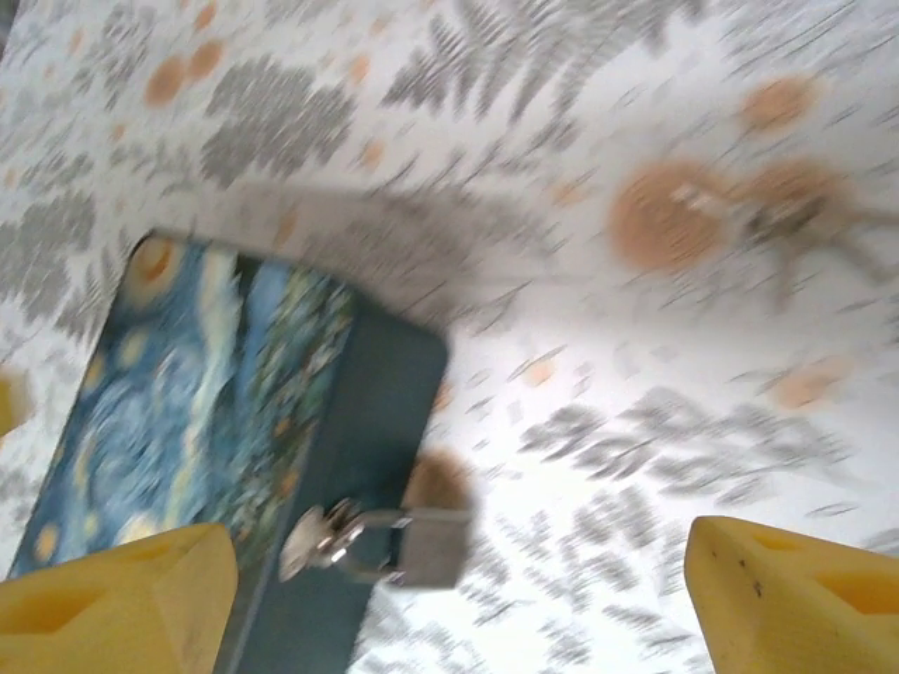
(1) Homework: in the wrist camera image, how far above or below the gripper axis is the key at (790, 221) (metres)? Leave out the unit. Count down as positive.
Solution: -0.027
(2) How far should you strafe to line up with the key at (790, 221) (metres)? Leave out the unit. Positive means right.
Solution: 0.119
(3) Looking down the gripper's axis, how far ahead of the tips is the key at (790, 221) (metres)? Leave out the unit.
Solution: 0.122
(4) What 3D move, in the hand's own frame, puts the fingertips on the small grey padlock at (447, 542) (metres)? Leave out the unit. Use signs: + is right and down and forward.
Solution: -0.003, 0.089, 0.088
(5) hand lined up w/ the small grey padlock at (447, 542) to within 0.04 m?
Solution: no
